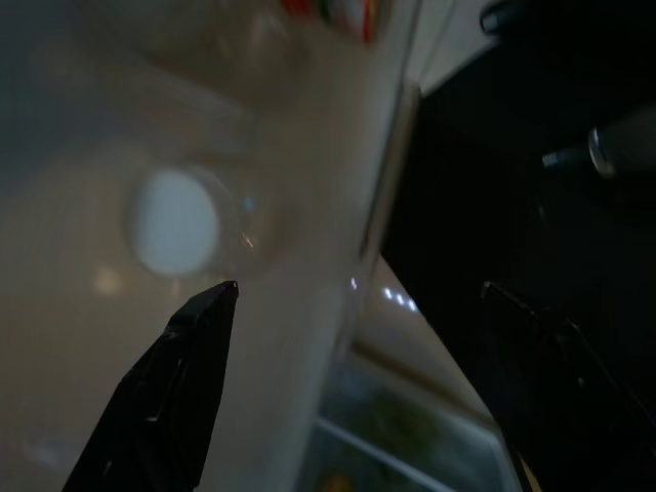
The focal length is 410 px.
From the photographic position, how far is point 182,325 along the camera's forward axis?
8.3 centimetres

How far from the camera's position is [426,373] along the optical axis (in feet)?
2.989

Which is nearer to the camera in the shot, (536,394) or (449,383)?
(536,394)

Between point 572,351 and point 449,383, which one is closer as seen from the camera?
point 572,351

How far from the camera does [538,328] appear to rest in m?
0.081

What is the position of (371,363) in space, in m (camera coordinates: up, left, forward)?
(-0.258, -0.092, 0.905)

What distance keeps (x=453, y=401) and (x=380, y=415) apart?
202mm

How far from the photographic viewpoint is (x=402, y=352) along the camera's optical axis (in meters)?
0.908

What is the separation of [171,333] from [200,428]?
2.0 centimetres

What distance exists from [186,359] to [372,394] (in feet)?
2.730

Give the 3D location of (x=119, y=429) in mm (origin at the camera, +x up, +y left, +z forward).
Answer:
(-29, 34, 64)

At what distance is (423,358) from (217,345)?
34.51 inches

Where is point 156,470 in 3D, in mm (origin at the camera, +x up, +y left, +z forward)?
(-38, 29, 68)

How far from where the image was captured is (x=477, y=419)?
89.2 centimetres

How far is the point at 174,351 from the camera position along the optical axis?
77 millimetres

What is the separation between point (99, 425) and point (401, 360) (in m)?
0.899

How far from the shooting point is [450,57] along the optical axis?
2.854 ft

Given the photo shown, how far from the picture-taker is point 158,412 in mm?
66

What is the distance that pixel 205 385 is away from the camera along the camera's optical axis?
3.33 inches

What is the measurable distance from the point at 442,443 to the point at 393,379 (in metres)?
0.158
